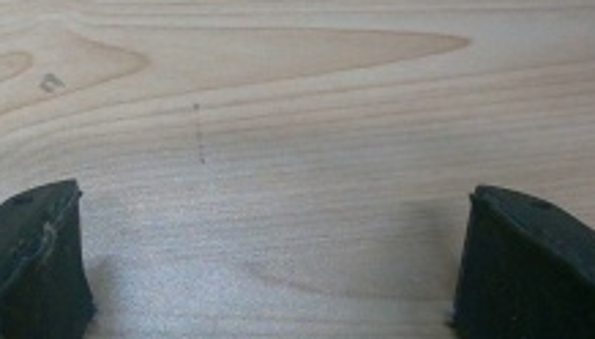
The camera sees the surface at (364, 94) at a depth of thirteen centimetres.
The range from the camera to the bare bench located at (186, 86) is thirteen centimetres.
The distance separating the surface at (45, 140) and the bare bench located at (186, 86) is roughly three centimetres.
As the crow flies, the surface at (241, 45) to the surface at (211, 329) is seven centimetres.
